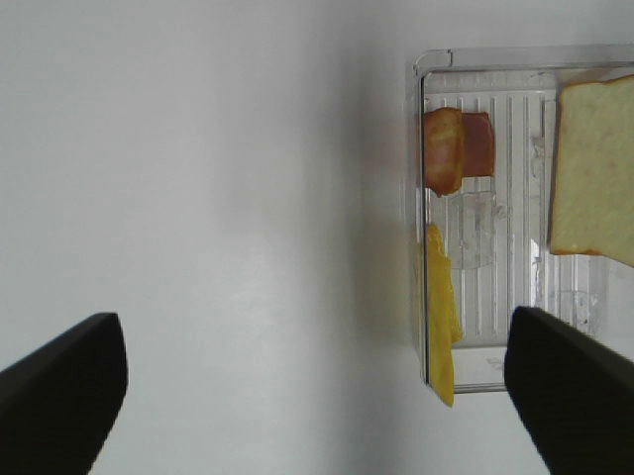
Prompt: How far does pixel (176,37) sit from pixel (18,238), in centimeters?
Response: 16.3cm

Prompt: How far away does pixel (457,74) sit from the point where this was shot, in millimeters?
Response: 317mm

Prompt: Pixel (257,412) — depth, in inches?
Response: 13.0in

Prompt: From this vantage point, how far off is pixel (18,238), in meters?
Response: 0.314m

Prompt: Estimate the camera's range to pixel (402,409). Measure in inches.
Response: 13.2in

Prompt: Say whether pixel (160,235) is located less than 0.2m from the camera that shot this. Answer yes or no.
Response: no

